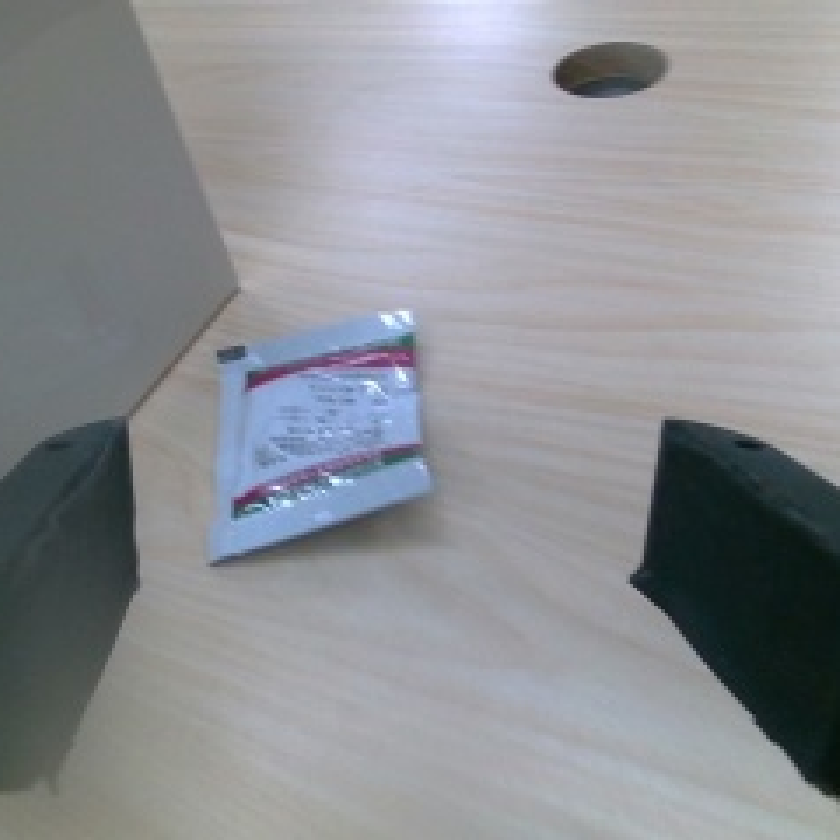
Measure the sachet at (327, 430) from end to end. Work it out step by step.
Real size ≈ 6.7 cm
Edge pixels: (217, 456), (422, 409)
Size in pixels = √((422 − 217)² + (456 − 409)²) = 210 px
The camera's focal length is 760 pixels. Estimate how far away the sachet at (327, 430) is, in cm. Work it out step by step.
Depth = focal length × real size / size in pixels = 760 × 6.7 / 210 = 24.2 cm
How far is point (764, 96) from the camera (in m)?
0.303
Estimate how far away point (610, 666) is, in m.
0.181
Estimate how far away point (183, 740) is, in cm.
19.4
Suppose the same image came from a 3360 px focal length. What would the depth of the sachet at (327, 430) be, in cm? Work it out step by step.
Depth = focal length × real size / size in pixels = 3360 × 6.7 / 210 = 107.2 cm
